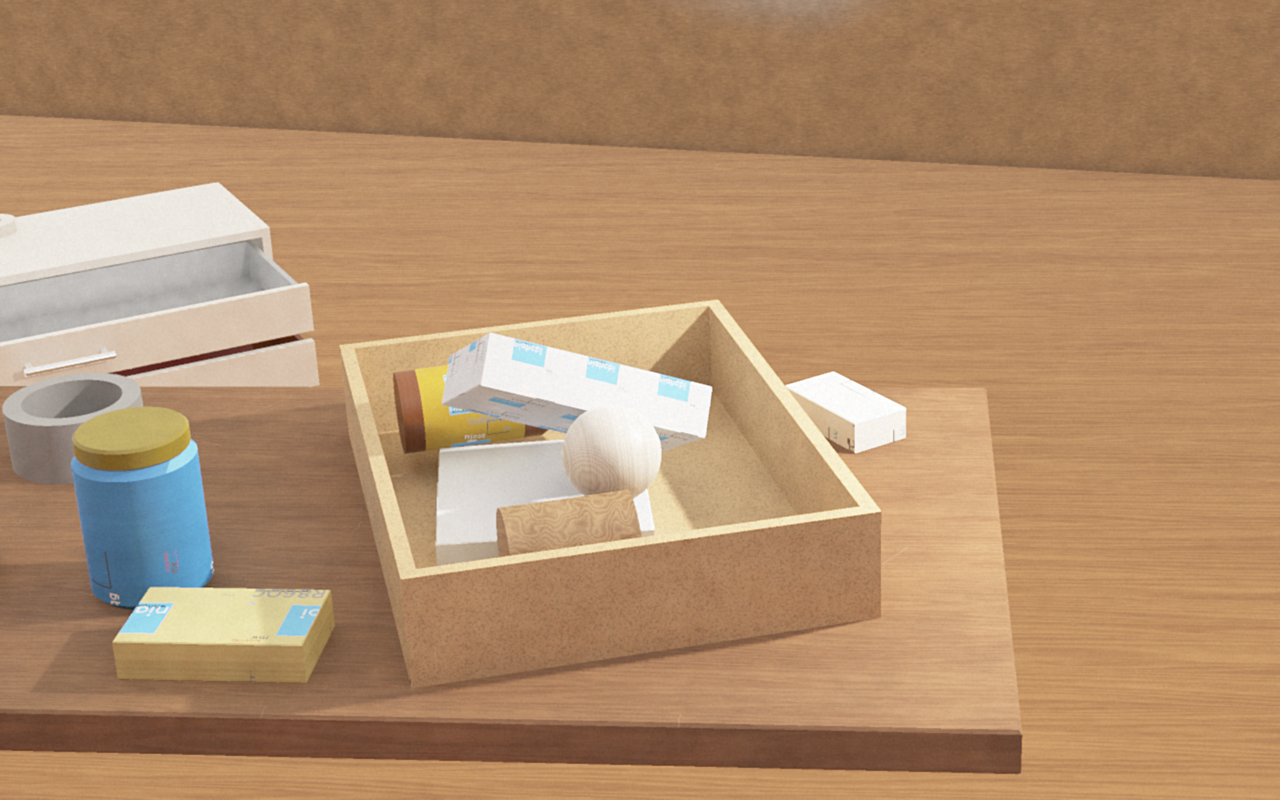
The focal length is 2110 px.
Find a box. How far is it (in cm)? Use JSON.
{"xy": [225, 635], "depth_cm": 129.9}
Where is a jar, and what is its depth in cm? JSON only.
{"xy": [140, 504], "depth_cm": 135.7}
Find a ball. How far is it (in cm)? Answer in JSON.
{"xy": [611, 451], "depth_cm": 138.2}
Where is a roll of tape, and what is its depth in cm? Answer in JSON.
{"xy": [46, 426], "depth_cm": 156.4}
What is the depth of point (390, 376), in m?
1.624
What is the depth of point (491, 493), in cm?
148.1
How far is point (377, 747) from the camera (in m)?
1.262
